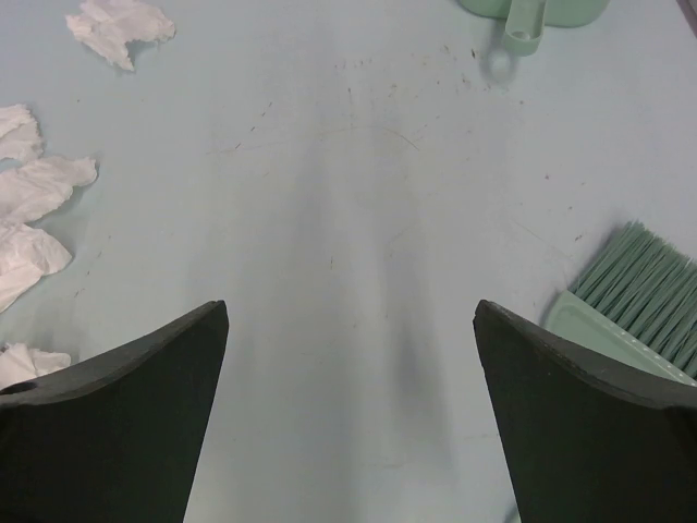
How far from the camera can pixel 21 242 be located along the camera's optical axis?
0.29 metres

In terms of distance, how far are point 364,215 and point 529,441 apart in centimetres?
20.8

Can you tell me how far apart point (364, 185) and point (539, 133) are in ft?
0.44

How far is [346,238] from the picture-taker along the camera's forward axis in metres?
0.29

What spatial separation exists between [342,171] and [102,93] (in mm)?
233

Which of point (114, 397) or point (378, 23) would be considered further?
point (378, 23)

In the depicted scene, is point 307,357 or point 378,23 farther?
point 378,23

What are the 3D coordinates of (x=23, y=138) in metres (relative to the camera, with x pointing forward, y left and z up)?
(0.346, 0.271, 0.103)

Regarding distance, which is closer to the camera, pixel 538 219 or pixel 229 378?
pixel 229 378

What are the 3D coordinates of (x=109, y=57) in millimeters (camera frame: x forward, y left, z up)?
(366, 212, 180)

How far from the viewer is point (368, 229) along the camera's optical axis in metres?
0.29

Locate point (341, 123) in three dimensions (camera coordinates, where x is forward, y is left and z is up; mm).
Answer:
(328, 9, 109)

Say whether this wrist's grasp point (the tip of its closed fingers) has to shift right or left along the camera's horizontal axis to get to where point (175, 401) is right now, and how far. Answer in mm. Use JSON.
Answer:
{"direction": "left", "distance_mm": 44}

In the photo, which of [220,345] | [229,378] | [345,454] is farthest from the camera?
[229,378]

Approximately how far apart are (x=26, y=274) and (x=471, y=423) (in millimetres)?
307

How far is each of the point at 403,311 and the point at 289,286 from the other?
7.6 cm

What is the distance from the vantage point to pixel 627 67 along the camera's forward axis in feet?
1.07

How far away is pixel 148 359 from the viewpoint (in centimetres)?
9.5

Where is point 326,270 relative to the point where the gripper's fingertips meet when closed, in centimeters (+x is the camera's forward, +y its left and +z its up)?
(13.1, 1.7, 1.3)

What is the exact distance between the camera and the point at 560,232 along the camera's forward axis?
0.904 feet

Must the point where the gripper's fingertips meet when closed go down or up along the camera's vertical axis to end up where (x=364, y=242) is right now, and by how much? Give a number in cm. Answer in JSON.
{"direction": "up", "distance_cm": 3.2}

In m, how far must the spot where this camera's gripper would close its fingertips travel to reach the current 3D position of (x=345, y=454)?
0.12

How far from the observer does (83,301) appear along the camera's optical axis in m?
0.29

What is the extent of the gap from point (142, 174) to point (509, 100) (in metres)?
0.29

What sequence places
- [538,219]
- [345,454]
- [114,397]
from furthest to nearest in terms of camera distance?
[538,219], [345,454], [114,397]

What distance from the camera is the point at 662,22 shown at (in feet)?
1.12

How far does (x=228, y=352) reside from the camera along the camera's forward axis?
0.27 metres
